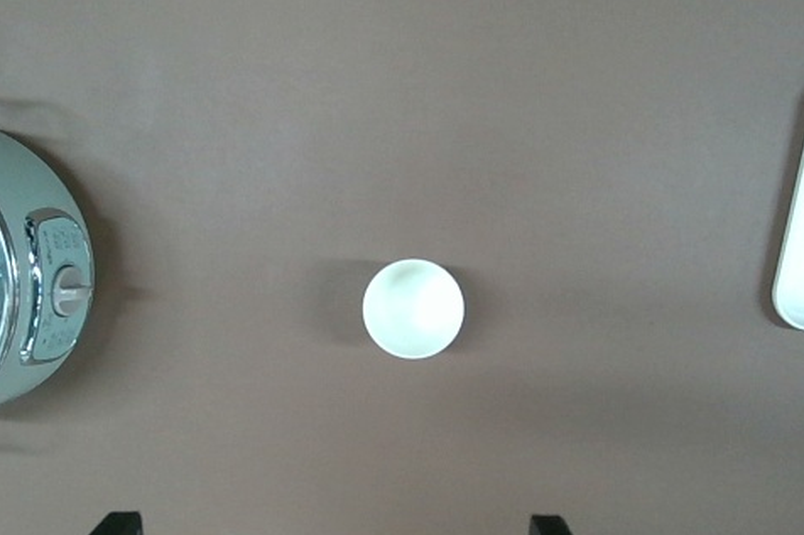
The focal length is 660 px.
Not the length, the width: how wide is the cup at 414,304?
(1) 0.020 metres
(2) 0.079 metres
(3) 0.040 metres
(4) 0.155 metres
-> (2)
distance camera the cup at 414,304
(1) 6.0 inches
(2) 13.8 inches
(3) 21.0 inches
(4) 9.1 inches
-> (3)
